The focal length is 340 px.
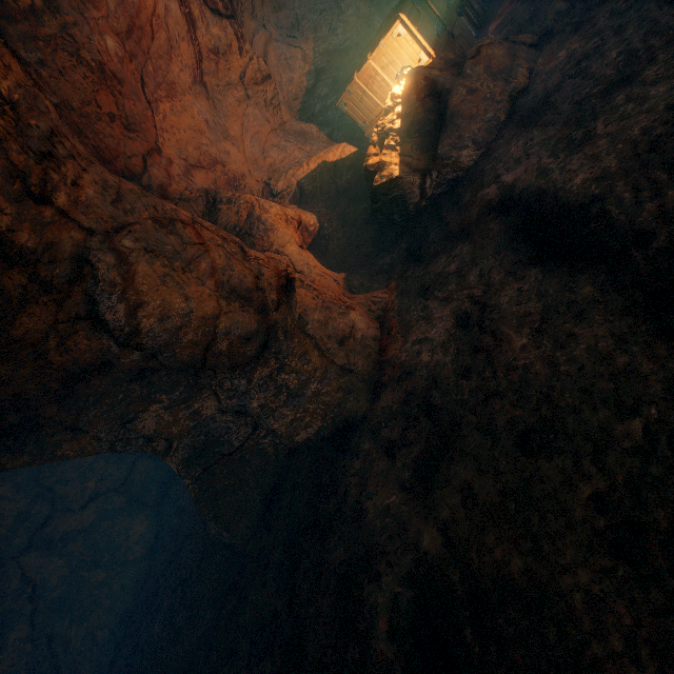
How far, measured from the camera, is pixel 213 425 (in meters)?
5.07

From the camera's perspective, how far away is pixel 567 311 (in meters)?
2.72

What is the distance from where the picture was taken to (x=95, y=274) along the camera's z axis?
10.1 feet

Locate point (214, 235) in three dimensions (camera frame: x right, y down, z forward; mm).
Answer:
(-1405, -1164, 3859)

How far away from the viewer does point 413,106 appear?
5656mm

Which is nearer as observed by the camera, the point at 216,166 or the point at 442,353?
the point at 442,353

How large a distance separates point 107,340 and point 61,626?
7653 millimetres

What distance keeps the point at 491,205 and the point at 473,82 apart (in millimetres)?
2348

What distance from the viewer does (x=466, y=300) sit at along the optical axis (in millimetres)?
3666

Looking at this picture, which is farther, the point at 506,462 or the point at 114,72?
the point at 114,72

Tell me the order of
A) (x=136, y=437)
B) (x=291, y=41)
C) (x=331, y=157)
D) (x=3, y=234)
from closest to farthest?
(x=3, y=234)
(x=136, y=437)
(x=331, y=157)
(x=291, y=41)

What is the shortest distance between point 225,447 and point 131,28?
18.8ft

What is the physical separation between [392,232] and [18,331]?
17.5 feet

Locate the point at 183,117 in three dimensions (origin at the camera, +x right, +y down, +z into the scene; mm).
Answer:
(-2545, -3647, 5598)

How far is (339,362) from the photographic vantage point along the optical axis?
4.04 meters

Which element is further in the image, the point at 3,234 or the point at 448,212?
the point at 448,212

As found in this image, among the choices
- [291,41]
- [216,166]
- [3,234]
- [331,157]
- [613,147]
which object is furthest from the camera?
[291,41]

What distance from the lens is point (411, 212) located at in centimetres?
573

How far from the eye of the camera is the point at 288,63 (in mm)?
8172

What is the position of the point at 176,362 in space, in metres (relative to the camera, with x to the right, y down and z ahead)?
(-1.78, 0.29, 3.74)

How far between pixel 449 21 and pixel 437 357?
7.23m

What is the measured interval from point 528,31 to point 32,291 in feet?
25.8

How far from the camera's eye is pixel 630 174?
2754 millimetres
